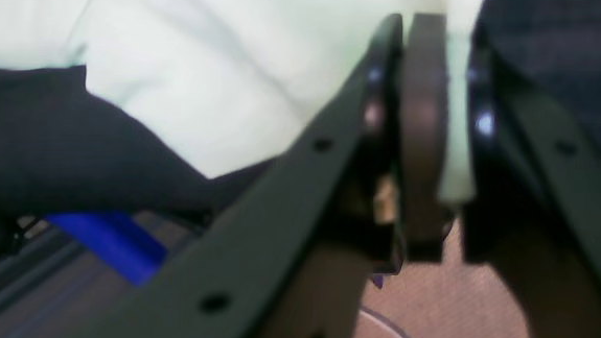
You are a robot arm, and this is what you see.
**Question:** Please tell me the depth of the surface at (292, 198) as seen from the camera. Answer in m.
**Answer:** 0.077

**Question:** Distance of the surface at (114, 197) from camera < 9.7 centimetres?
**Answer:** no

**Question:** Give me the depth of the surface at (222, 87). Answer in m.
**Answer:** 0.175

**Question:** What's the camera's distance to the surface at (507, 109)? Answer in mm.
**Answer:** 87

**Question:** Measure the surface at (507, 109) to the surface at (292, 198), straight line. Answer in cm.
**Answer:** 3.8

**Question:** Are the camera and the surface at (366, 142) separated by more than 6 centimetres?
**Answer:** yes

